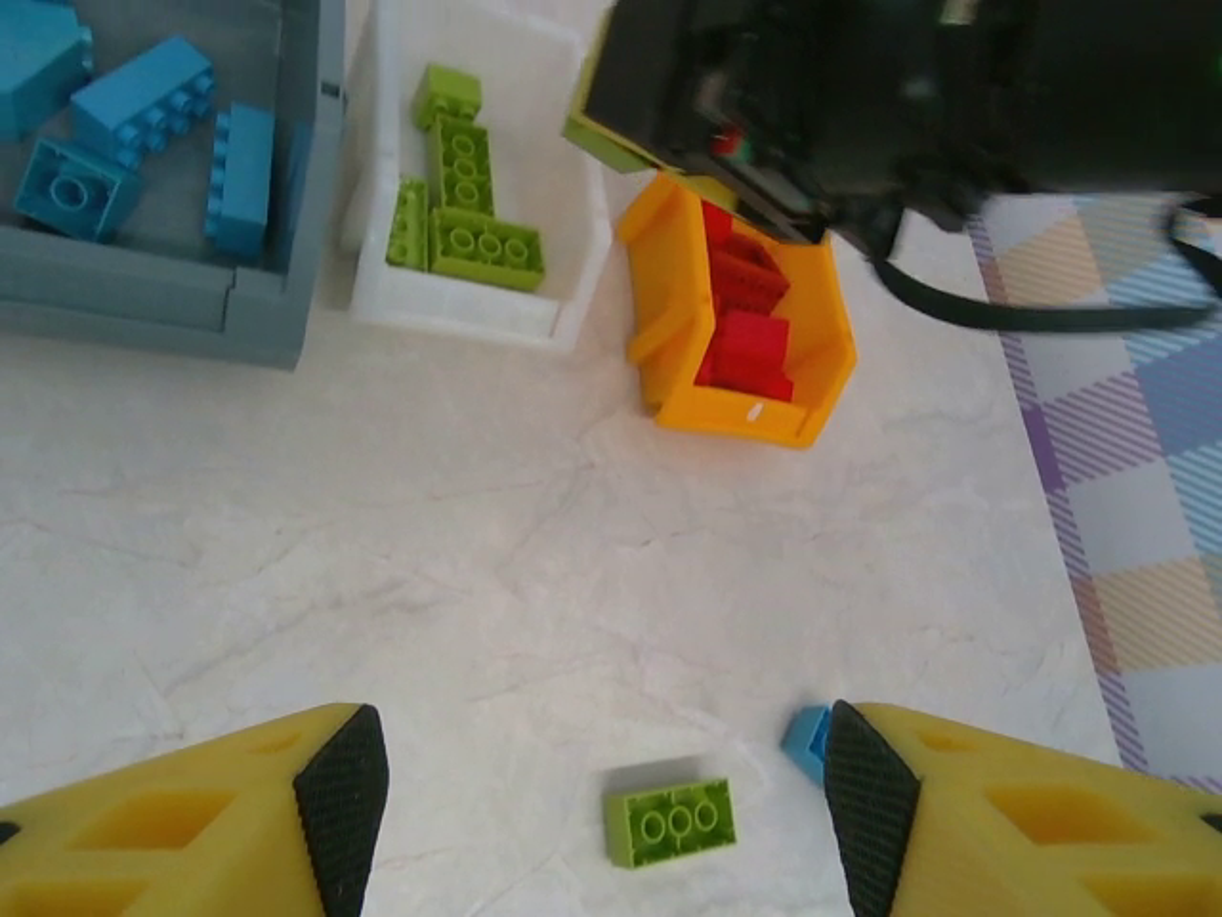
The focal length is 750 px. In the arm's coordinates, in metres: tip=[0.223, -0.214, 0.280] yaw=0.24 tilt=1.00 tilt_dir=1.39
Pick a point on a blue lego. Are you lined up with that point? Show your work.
Blue lego: at (806, 738)
Going straight down, the gripper lands at: (250, 779)
Error right in the image ~ 0.284 m
Error up in the image ~ 0.022 m
Image right, in the arm's axes = (cos(yaw), sin(yaw)) = (cos(0.24), sin(0.24)) = (0.971, 0.238)
Image up, in the arm's axes = (-sin(yaw), cos(yaw)) = (-0.238, 0.971)
Move = error right * image right + error up * image up = 0.284 * (0.971, 0.238) + 0.022 * (-0.238, 0.971) = (0.271, 0.089) m
New position = tip + move = (0.223, -0.214) + (0.271, 0.089) = (0.494, -0.125) m
Distance to move = sqrt(0.271**2 + 0.089**2) = 0.285 m
Lined up (within 0.02 m)? 0.285 >= 0.02, so no
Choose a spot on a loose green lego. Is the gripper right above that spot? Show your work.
Loose green lego: at (669, 822)
Going straight down, the gripper lands at: (250, 779)
Error right in the image ~ 0.187 m
Error up in the image ~ -0.019 m
Image right, in the arm's axes = (cos(yaw), sin(yaw)) = (cos(0.24), sin(0.24)) = (0.971, 0.238)
Image up, in the arm's axes = (-sin(yaw), cos(yaw)) = (-0.238, 0.971)
Move = error right * image right + error up * image up = 0.187 * (0.971, 0.238) + (-0.019) * (-0.238, 0.971) = (0.186, 0.026) m
New position = tip + move = (0.223, -0.214) + (0.186, 0.026) = (0.409, -0.188) m
Distance to move = sqrt(0.186**2 + 0.026**2) = 0.188 m
Lined up (within 0.02 m)? 0.188 >= 0.02, so no
